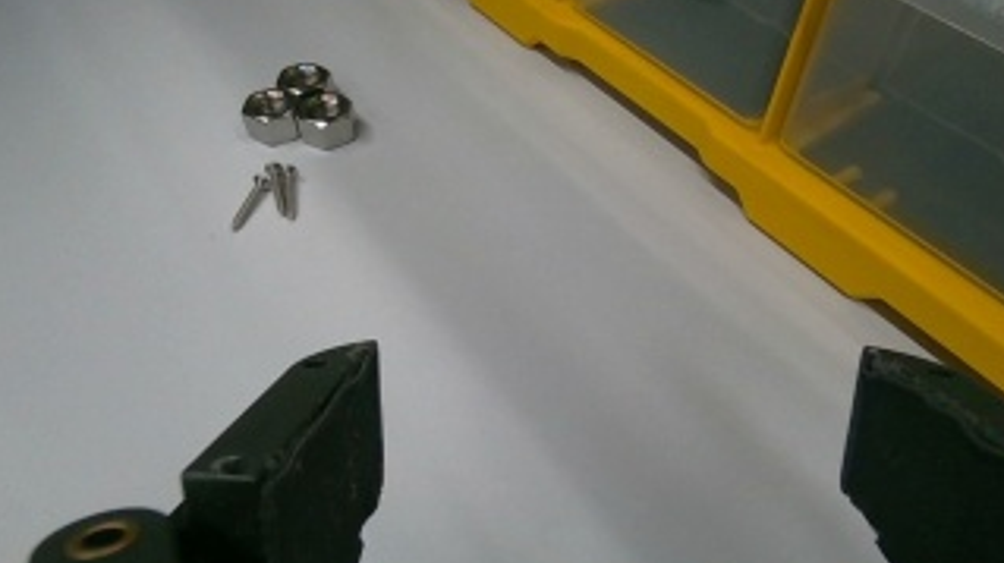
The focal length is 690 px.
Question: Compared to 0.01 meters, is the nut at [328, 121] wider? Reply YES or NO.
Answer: YES

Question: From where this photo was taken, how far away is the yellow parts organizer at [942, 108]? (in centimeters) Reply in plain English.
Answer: From the viewpoint of this photo, the yellow parts organizer at [942, 108] is 19.6 centimeters away.

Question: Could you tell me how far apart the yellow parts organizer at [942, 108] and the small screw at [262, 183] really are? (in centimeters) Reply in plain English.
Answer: A straight line from the yellow parts organizer at [942, 108] to the small screw at [262, 183] would be 22.8 centimeters long.

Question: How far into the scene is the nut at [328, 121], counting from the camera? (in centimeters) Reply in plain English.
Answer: The estimated depth of the nut at [328, 121] from the camera is 26.4 centimeters.

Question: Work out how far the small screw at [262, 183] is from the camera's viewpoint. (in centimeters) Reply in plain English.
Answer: The estimated depth of the small screw at [262, 183] from the camera is 25.5 centimeters.

